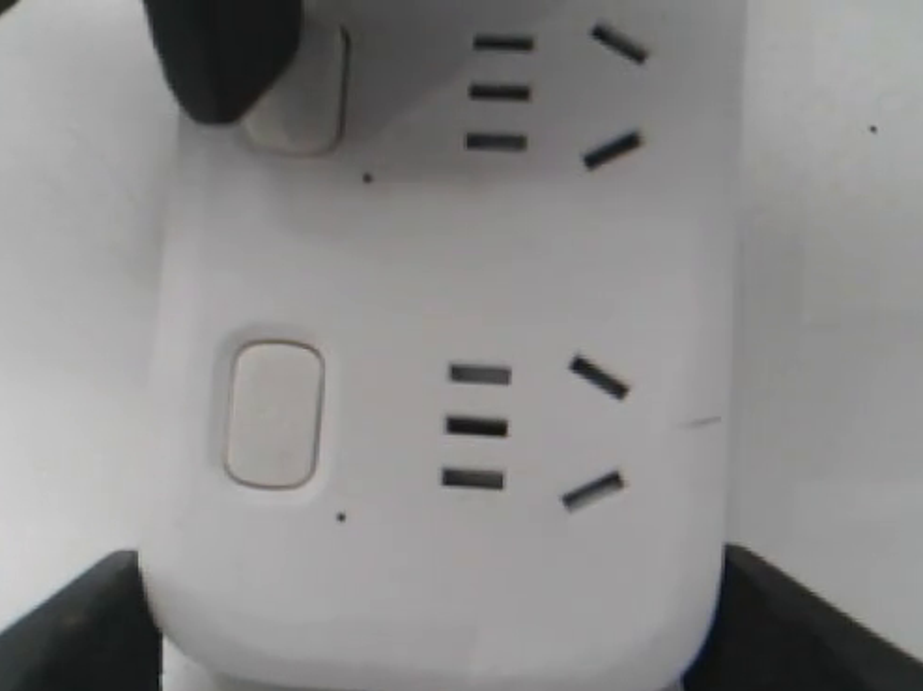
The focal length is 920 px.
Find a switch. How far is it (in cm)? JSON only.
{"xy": [279, 374], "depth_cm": 11.3}
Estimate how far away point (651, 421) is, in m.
0.11
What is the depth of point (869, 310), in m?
0.14
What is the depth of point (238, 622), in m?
0.11
